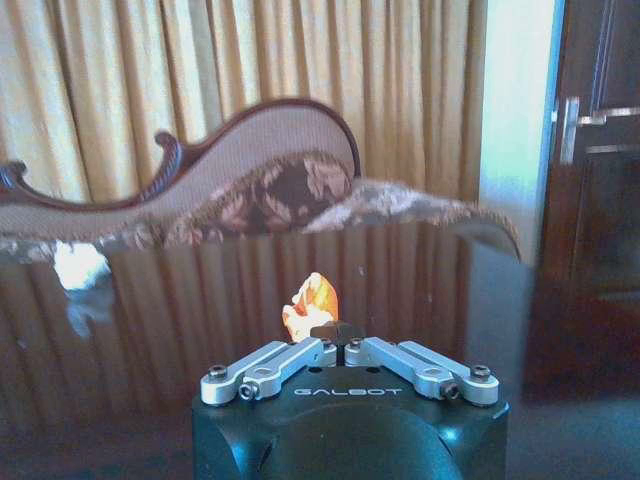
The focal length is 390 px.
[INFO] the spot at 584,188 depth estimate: 1.6 meters
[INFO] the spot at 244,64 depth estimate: 2.1 meters
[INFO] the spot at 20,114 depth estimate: 1.9 meters
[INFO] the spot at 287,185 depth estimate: 1.4 meters
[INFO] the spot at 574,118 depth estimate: 1.5 meters
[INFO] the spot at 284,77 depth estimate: 2.1 meters
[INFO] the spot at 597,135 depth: 1.5 meters
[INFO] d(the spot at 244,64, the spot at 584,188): 1.7 meters
